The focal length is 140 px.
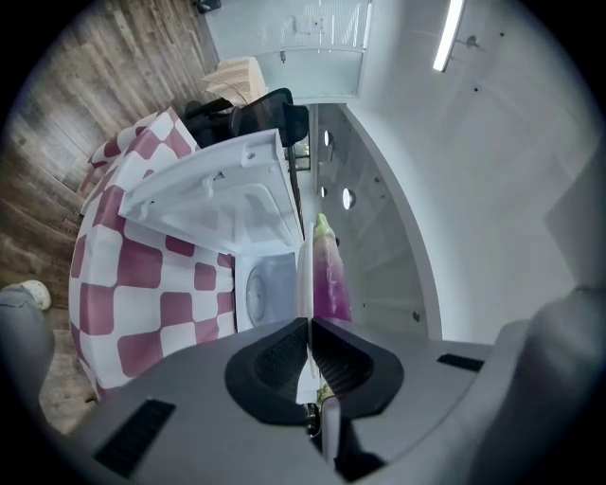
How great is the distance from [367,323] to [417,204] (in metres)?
5.005

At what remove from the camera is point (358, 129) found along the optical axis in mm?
1932

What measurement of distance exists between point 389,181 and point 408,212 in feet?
1.609

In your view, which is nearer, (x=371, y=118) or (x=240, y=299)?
(x=240, y=299)

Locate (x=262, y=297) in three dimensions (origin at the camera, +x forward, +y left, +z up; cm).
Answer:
(58.3, 18.1, -23.3)

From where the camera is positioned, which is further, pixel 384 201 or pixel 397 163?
pixel 384 201

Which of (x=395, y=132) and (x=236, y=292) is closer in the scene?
(x=236, y=292)

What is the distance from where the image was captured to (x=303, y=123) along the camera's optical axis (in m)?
0.883

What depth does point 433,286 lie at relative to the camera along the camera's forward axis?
1021mm

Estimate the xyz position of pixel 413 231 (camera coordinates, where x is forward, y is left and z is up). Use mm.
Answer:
(1260, -1112, 128)

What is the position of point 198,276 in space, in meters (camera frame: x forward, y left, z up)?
(0.295, 0.257, -0.078)

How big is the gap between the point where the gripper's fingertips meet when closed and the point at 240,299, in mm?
387

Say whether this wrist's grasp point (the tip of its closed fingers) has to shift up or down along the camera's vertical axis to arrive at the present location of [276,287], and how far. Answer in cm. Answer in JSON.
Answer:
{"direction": "down", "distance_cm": 15.6}

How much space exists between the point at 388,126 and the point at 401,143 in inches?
20.84

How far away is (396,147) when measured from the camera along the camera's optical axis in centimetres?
163.5

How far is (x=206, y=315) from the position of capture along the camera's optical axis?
0.966 feet

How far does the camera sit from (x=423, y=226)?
119.1 centimetres

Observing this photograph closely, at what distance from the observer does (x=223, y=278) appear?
398 millimetres

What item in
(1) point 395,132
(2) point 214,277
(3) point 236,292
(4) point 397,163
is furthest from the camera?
(1) point 395,132

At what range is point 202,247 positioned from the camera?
1.044 ft

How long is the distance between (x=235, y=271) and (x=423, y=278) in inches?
62.18

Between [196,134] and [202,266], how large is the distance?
2.729 feet

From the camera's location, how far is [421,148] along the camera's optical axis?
1.656 m

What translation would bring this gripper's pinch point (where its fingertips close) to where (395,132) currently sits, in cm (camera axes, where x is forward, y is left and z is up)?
(169.0, -151.5, 194.1)

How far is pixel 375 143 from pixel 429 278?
1.807 m

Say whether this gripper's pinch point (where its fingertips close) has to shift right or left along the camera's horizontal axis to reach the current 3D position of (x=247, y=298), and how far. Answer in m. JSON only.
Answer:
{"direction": "left", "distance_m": 0.200}

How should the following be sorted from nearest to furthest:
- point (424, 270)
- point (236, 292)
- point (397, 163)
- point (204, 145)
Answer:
1. point (236, 292)
2. point (204, 145)
3. point (424, 270)
4. point (397, 163)
